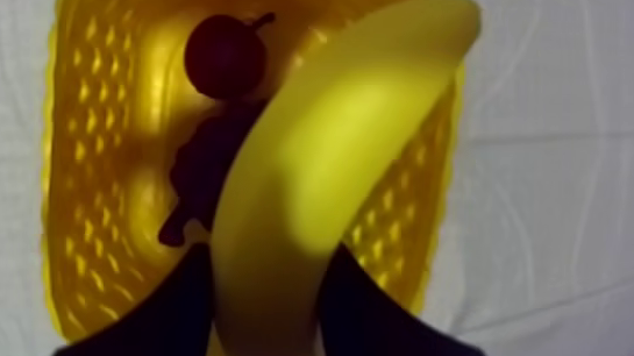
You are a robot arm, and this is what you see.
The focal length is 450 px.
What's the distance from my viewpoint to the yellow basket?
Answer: Around 175 mm.
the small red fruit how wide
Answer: Around 46 mm.
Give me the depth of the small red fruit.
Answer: Around 246 mm.
